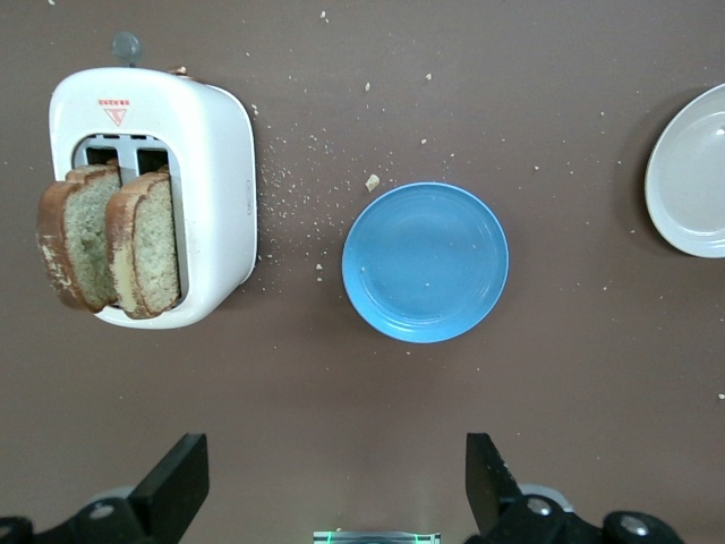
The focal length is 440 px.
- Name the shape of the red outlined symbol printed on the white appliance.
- a triangle
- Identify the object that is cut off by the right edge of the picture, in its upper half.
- a white plate
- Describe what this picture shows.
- Two robot gripper arms reach over a brown, crumb-strewn surface with a white toaster holding two slices of bread, a blue plate and a partly visible white plate.
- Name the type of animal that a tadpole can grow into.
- a frog or toad
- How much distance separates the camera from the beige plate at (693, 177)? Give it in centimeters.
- Roughly 50.1 cm.
